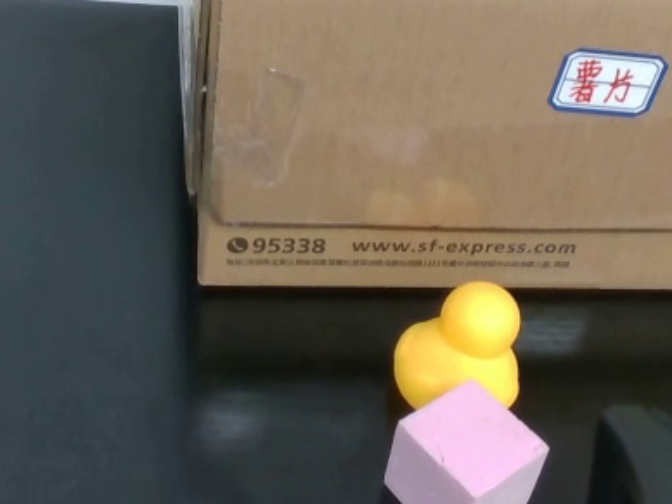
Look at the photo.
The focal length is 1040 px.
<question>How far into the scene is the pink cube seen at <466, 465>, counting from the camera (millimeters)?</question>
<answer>It's about 350 millimeters away.</answer>
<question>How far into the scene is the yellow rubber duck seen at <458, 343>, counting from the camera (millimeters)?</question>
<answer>It's about 400 millimeters away.</answer>
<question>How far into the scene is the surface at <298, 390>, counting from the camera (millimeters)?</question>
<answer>It's about 408 millimeters away.</answer>
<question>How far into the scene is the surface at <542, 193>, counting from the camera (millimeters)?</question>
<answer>It's about 426 millimeters away.</answer>
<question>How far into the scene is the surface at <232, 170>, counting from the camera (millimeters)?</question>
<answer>It's about 395 millimeters away.</answer>
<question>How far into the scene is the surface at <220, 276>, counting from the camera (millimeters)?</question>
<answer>It's about 438 millimeters away.</answer>
